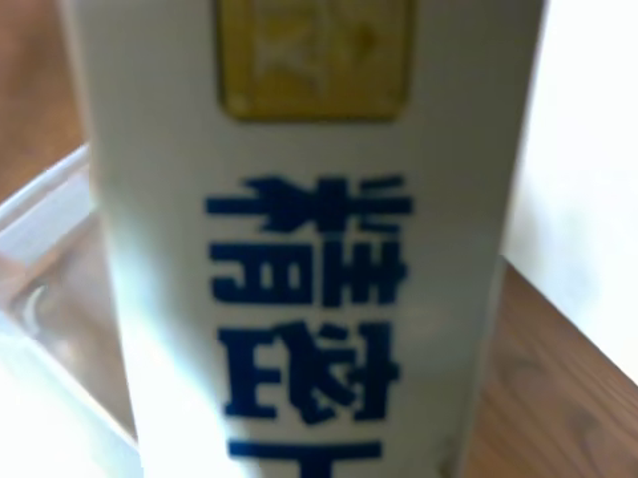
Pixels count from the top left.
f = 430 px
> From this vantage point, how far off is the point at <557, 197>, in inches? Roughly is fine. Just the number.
14
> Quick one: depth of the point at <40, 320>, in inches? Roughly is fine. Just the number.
14
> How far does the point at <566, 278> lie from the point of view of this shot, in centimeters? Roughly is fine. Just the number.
43
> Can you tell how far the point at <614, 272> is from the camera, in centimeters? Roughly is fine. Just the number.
39
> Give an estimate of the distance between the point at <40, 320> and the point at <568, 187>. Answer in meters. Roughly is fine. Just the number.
0.45
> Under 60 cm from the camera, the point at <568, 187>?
Yes
